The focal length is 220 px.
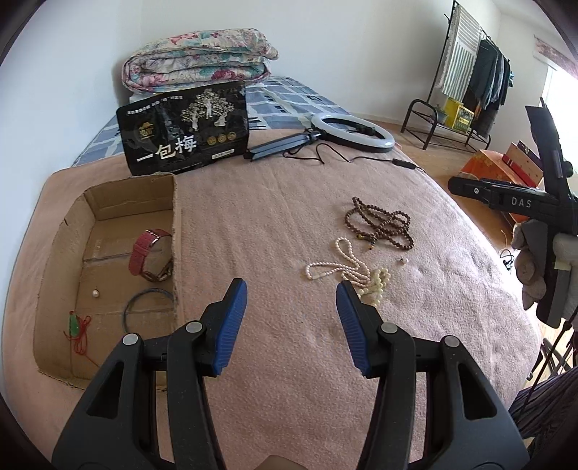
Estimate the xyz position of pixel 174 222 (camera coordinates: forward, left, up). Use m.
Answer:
(0.207, 0.119, 0.006)

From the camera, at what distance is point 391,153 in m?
0.546

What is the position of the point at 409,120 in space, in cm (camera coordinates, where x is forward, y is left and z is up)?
(185.3, -123.0, 109.5)

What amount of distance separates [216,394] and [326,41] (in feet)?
6.161

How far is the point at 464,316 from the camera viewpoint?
229mm

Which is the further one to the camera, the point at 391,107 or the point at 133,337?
the point at 391,107

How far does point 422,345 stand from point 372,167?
45.7 centimetres

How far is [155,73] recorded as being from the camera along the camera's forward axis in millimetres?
678

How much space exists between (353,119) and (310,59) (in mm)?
1072

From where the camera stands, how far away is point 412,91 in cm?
164.8

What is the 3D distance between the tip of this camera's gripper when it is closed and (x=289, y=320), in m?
0.104

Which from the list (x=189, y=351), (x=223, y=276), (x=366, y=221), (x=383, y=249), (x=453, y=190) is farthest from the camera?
(x=366, y=221)

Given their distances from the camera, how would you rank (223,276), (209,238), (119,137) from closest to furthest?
(223,276) → (209,238) → (119,137)

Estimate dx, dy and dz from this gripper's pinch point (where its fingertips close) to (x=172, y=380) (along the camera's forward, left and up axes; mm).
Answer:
(-83, 34, -10)

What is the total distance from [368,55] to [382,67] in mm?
179

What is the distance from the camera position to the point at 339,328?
0.216m

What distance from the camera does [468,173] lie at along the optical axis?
49.25 inches

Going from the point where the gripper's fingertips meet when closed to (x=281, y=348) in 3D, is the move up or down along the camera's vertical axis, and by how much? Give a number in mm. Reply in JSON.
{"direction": "down", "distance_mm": 83}

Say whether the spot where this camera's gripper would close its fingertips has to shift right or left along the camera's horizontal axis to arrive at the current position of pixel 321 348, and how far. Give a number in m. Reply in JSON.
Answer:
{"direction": "right", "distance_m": 0.032}

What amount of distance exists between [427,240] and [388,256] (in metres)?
0.100

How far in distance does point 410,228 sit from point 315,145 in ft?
0.960

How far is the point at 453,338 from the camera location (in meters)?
0.061

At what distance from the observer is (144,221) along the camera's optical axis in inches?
10.74

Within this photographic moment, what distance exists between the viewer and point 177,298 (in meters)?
0.154

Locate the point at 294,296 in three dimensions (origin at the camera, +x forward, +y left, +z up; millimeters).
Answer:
(235, -6, -75)

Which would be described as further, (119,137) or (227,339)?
(119,137)
